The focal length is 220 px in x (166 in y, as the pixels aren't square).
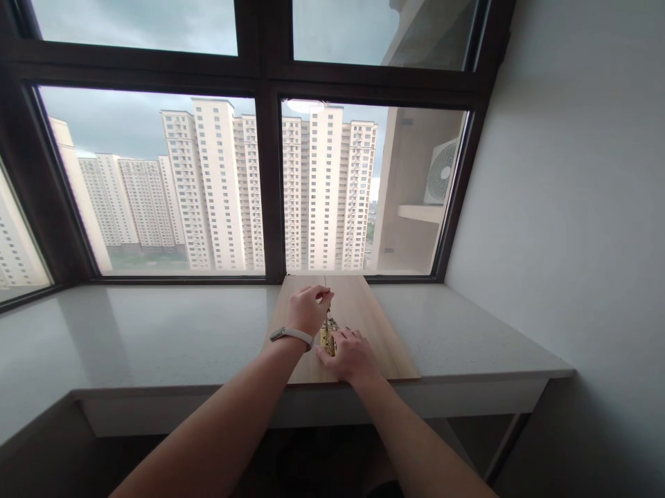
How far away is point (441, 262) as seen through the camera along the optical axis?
971 mm

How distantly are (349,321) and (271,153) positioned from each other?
2.499ft

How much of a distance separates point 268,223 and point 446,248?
0.76 m

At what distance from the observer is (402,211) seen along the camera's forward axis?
1.78 m

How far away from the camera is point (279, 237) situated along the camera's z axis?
85.5 cm

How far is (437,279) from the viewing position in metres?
1.01

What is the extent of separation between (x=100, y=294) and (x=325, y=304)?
117.0cm

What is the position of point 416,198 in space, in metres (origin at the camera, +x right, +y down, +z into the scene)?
(0.667, -0.530, 1.710)

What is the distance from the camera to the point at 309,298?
0.42m

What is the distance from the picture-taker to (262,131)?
0.71 m

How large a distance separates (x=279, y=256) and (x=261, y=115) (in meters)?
0.65

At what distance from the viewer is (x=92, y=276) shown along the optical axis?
0.91 meters

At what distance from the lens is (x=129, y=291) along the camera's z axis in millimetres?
982

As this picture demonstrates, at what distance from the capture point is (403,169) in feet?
5.29

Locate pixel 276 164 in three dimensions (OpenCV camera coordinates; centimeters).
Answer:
(-19.5, -39.0, 74.6)

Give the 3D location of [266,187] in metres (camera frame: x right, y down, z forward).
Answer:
(-0.239, -0.295, 0.775)
